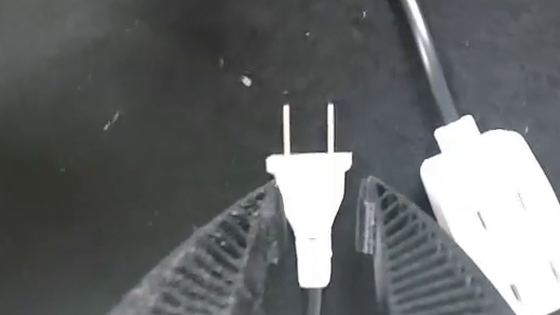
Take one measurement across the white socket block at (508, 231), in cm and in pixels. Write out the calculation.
Physical size: about 5.6 cm
Edges: (454, 122), (549, 313)
Size in the image = sqrt((549 - 454)^2 + (313 - 122)^2) = 213 px
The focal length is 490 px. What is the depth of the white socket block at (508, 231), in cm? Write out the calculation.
Depth = focal length * physical size / size in the image = 490 * 5.6 / 213 = 12.9 cm
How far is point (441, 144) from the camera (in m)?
0.141
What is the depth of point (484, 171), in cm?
13.2
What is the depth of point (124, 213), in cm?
15.1
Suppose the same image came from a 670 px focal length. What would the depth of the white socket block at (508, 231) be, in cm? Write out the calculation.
Depth = focal length * physical size / size in the image = 670 * 5.6 / 213 = 17.6 cm
